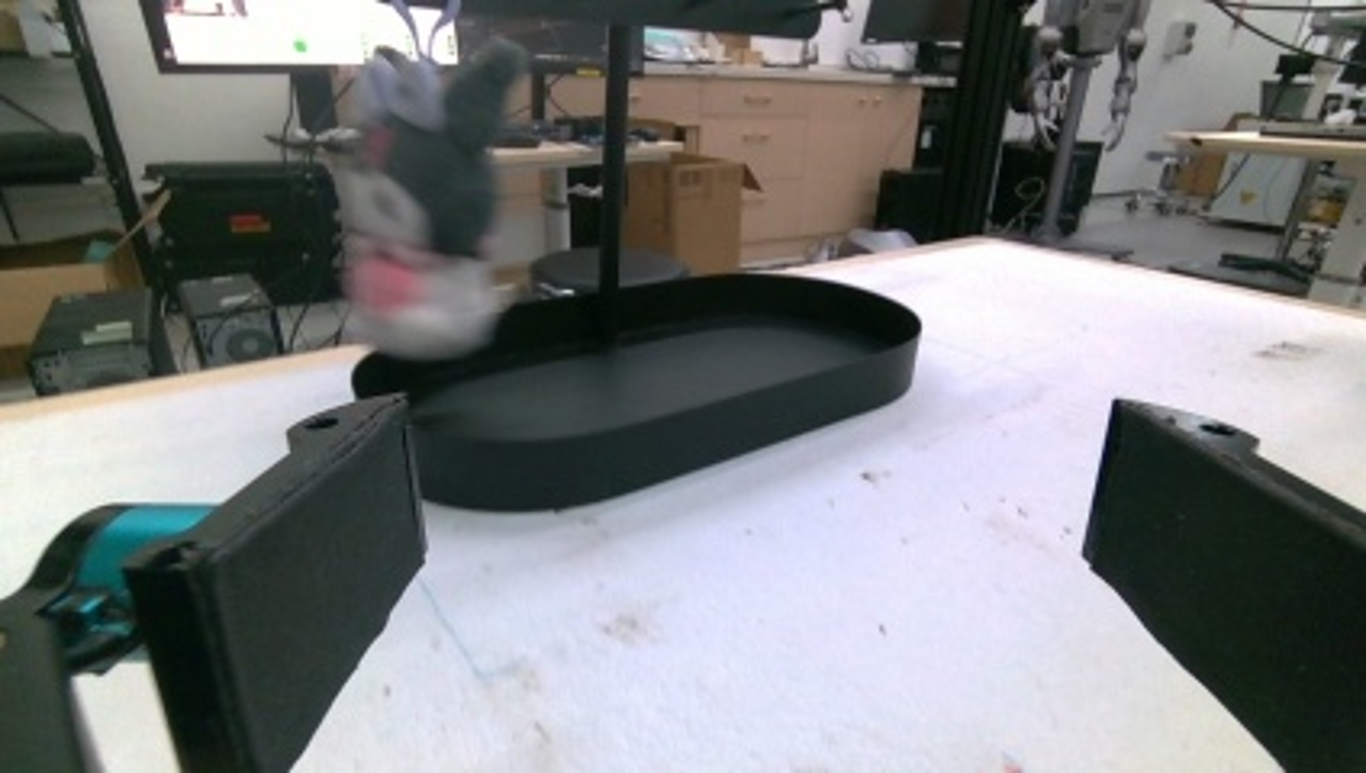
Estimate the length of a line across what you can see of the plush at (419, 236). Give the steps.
Actual size ≈ 12.1 cm
Edges: (407, 355), (436, 70)
Size in the image = √((436 − 407)² + (355 − 70)²) = 286 px
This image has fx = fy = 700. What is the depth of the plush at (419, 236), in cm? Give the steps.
Depth = focal length × actual size / size in the image = 700 × 12.1 / 286 = 29.6 cm
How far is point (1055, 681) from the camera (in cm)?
19.2
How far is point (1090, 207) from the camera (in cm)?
430.9
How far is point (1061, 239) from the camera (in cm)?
374.5
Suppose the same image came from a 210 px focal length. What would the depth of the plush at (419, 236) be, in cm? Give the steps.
Depth = focal length × actual size / size in the image = 210 × 12.1 / 286 = 8.9 cm
